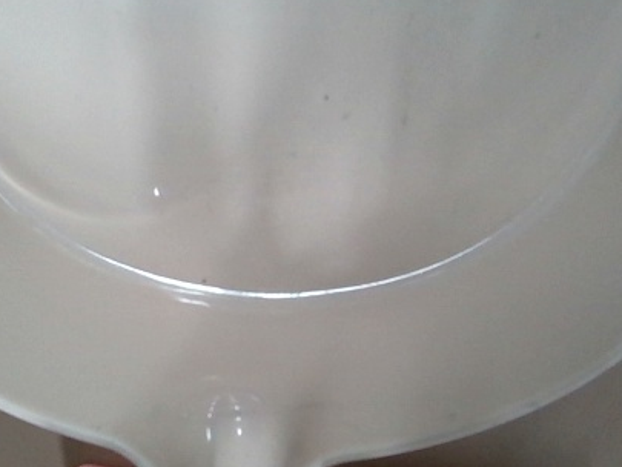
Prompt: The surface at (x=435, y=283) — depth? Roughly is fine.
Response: ~0.18 metres.

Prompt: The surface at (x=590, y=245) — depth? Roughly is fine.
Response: ~0.16 metres.

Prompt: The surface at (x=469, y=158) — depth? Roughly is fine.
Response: ~0.18 metres.

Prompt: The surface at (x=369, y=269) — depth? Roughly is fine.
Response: ~0.19 metres.

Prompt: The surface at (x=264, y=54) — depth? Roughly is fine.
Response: ~0.17 metres.

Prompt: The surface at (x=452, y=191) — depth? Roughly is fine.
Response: ~0.18 metres.

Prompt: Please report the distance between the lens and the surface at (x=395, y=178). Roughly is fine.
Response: ~0.18 metres.

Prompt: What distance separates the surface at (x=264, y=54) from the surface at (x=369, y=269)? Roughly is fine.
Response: ~0.07 metres.

